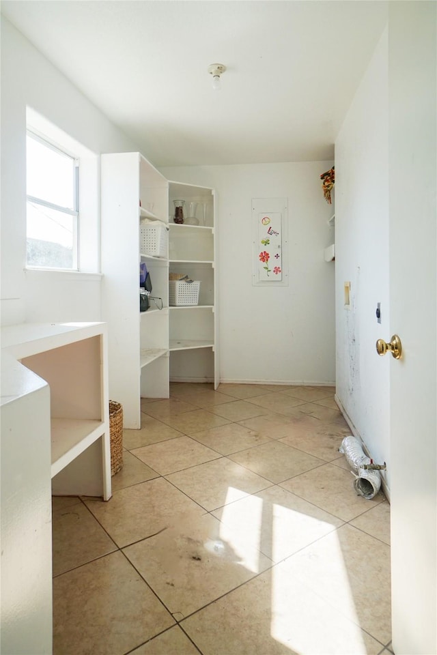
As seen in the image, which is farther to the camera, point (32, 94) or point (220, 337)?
point (220, 337)

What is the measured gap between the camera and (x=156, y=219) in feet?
11.0

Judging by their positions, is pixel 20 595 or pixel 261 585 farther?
pixel 261 585

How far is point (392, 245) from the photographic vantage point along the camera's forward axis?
978 millimetres

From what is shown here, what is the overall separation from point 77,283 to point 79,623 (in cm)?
188

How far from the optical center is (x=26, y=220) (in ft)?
6.85

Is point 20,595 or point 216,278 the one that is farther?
point 216,278

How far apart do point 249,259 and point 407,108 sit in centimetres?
326

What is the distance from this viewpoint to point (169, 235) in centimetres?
415

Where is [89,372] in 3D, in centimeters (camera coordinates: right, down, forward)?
(-60, 21, 179)

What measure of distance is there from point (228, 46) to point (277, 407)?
2.57 m

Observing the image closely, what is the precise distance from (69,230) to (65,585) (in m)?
2.18

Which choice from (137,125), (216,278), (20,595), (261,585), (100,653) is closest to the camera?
(20,595)

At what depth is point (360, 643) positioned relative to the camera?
1.05 m

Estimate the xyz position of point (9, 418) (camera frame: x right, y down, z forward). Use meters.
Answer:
(-0.23, 0.10, 0.41)

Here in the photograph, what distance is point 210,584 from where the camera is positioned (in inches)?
49.9

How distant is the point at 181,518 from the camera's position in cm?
163

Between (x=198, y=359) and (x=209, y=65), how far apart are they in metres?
2.77

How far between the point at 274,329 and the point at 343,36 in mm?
2613

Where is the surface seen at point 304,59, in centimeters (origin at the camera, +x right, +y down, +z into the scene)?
(49, -152, 216)

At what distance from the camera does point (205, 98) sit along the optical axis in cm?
261

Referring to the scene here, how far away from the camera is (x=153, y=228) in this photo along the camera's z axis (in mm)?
3182

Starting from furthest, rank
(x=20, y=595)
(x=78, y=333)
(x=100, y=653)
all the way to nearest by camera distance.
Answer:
(x=78, y=333), (x=100, y=653), (x=20, y=595)
